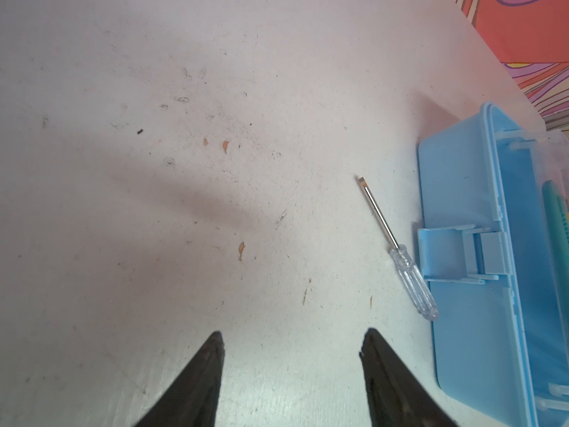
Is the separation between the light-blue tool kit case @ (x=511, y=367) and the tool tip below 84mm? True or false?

False.

